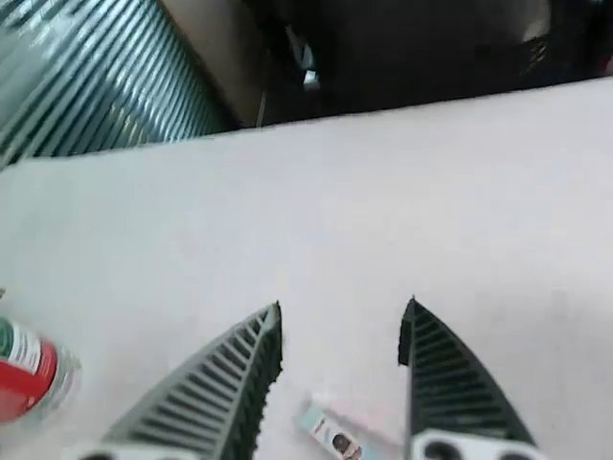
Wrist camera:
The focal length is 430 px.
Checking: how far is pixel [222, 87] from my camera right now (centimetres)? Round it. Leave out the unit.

115

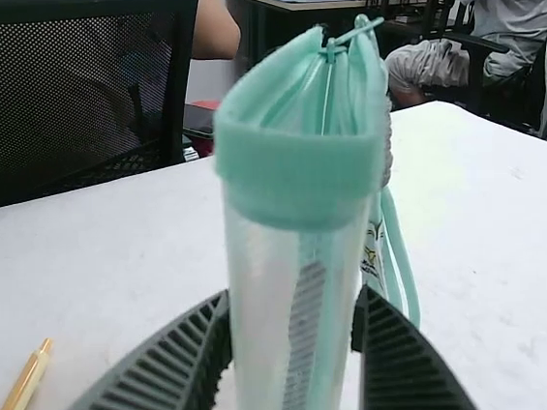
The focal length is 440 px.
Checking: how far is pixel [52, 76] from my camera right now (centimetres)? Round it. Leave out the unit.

54

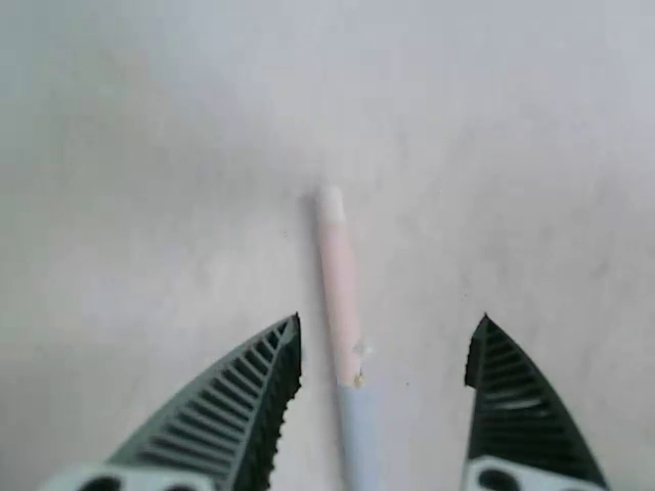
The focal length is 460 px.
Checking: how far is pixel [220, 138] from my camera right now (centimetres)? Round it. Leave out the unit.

21

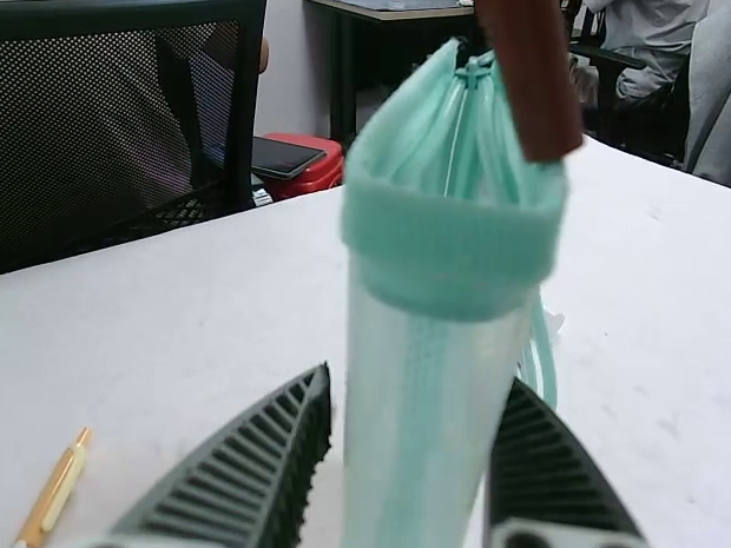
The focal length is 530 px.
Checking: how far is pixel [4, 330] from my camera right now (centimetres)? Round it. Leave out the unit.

38

